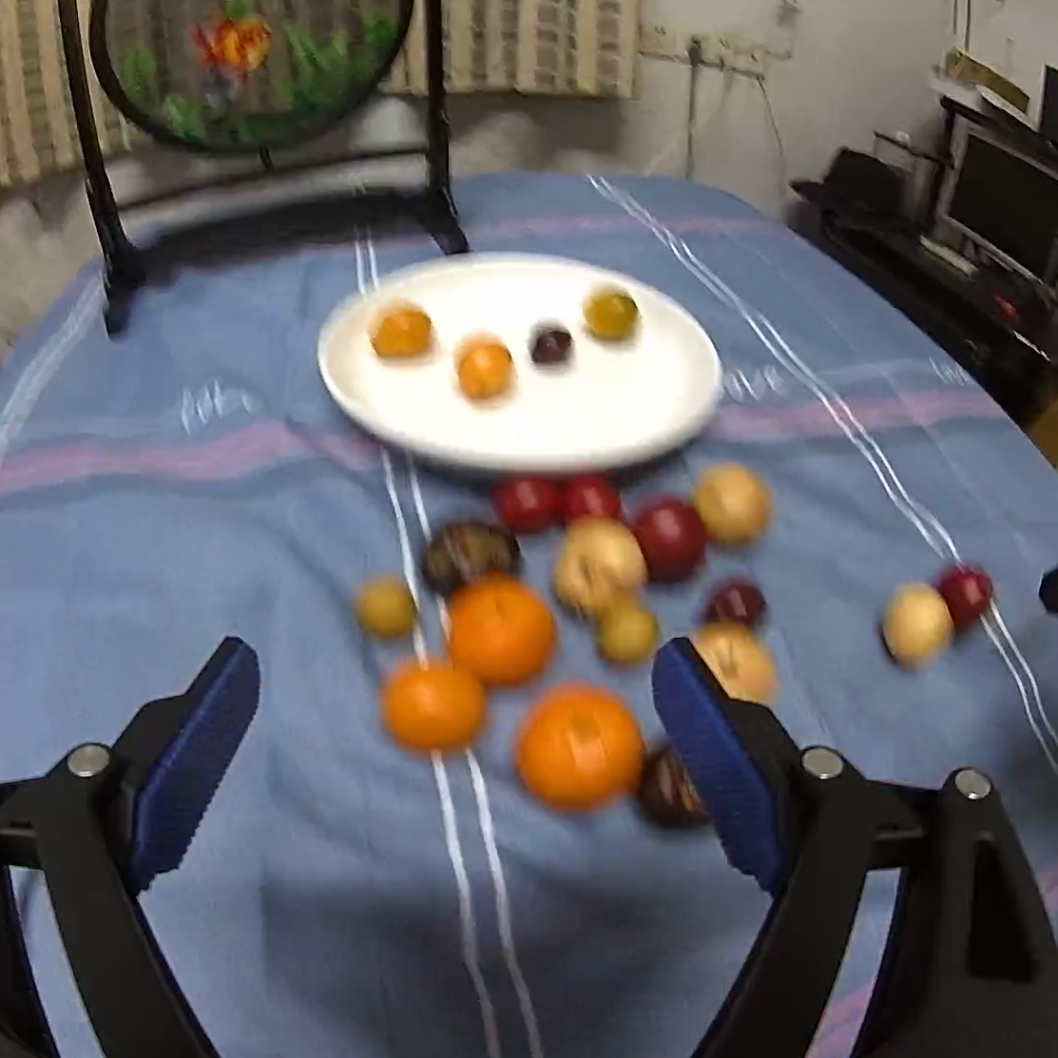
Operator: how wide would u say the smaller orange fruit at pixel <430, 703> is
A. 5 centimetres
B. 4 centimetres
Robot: B
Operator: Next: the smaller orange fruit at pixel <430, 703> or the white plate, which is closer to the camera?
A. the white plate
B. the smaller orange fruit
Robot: B
